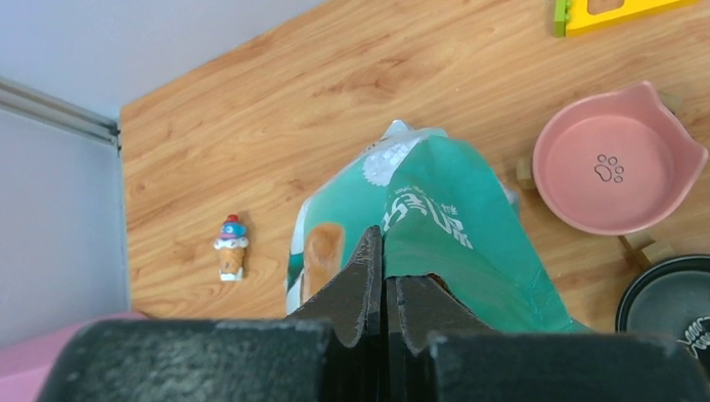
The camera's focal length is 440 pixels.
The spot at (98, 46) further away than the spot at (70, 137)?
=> no
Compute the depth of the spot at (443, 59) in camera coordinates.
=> 50.5 cm
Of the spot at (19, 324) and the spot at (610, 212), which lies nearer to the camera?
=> the spot at (610, 212)
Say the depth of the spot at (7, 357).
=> 50.7 cm
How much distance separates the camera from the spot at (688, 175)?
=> 33.3 cm
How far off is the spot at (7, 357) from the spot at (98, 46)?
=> 38.5 cm
